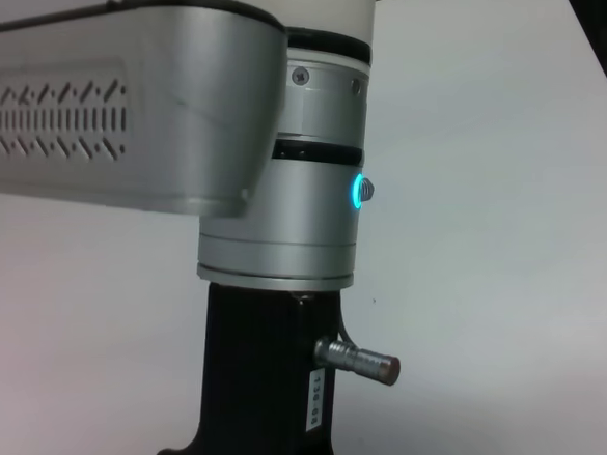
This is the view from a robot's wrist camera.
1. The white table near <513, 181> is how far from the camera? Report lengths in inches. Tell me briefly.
In this image, the depth of the white table near <513, 181> is roughly 20.1 inches.
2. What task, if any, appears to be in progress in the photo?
No clear task is visible
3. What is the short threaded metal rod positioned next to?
The short threaded metal rod is next to the black column.
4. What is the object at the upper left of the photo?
A silver-grey casing with patterned slots
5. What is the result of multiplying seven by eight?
Seven multiplied by eight equals fifty-six.
